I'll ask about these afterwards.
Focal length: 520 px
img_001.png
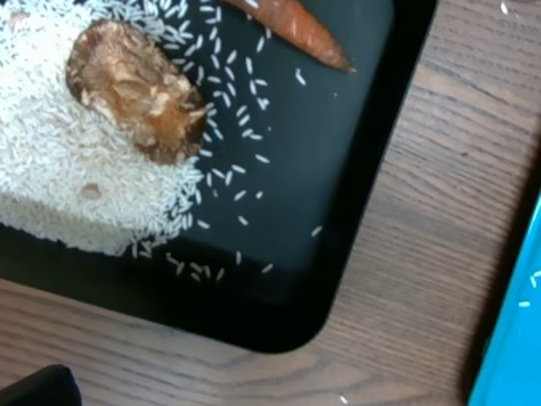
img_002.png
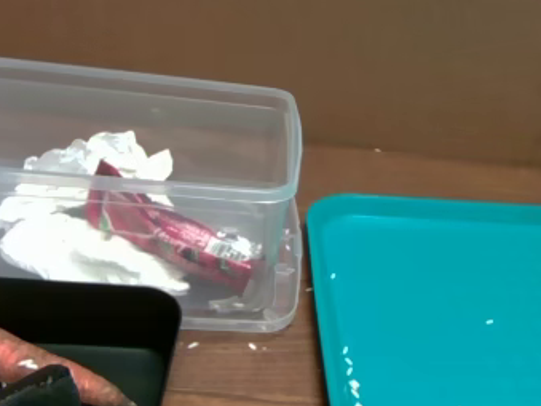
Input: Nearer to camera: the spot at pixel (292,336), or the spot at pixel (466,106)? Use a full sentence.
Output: Out of the spot at pixel (292,336) and the spot at pixel (466,106), closest to the camera is the spot at pixel (292,336).
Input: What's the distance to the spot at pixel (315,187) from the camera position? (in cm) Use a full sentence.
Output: The camera depth at the spot at pixel (315,187) is 51.8 cm.
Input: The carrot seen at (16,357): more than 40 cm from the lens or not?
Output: no
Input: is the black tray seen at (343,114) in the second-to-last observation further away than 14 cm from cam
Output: yes
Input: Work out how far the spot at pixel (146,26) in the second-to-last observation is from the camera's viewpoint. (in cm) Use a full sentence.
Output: The spot at pixel (146,26) in the second-to-last observation has a depth from the camera of 24.9 cm.
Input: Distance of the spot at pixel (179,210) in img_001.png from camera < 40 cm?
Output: yes
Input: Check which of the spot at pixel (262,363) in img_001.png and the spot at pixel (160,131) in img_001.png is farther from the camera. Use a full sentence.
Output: From the camera's viewpoint, the farther of the spot at pixel (262,363) in img_001.png and the spot at pixel (160,131) in img_001.png is the spot at pixel (262,363) in img_001.png.
